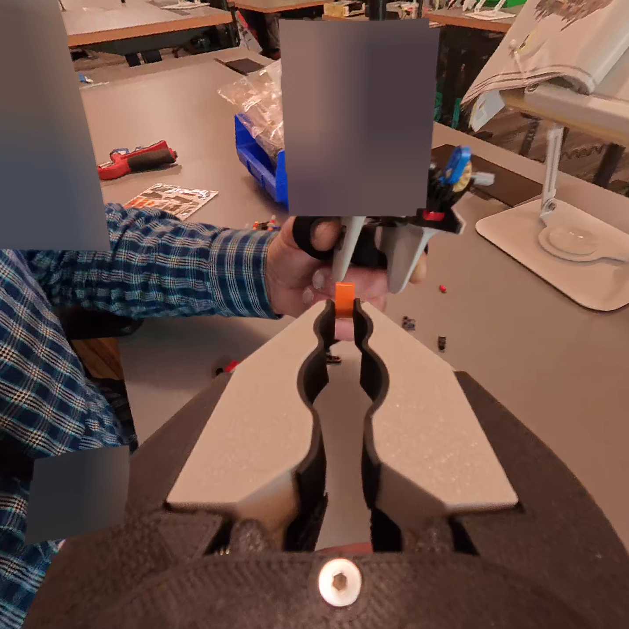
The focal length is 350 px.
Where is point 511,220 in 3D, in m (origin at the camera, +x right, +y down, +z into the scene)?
(0.298, -0.140, 0.522)

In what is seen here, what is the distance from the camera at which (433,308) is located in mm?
419

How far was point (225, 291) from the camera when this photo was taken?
33.5 centimetres

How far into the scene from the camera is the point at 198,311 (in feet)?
1.22

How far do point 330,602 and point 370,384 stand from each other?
62 millimetres

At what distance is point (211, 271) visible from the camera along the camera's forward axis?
33.6 cm

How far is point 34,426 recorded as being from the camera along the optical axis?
276 millimetres

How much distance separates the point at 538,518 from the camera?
0.06 m

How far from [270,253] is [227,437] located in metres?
0.24

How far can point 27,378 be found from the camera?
0.924 ft

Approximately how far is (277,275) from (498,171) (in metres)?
0.56

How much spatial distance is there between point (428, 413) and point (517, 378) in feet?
1.03

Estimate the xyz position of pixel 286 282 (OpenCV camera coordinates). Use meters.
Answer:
(-0.021, -0.025, 0.293)

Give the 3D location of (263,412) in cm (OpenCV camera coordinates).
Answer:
(-1.1, 2.3, 8.2)

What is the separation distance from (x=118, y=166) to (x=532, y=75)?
75.1 centimetres

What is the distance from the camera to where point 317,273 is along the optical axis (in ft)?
0.83

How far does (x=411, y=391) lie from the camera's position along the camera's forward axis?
8.5cm
